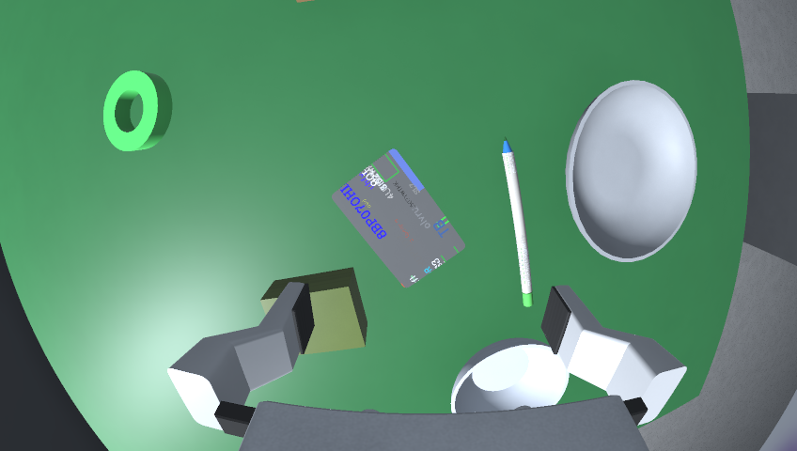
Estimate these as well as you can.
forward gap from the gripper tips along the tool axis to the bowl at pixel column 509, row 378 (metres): 0.10
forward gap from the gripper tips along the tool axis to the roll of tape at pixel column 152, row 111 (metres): 0.09
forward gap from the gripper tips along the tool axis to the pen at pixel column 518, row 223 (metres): 0.11
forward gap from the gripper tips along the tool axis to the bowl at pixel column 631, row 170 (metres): 0.12
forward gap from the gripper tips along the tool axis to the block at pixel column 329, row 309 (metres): 0.07
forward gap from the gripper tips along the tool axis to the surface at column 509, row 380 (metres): 0.10
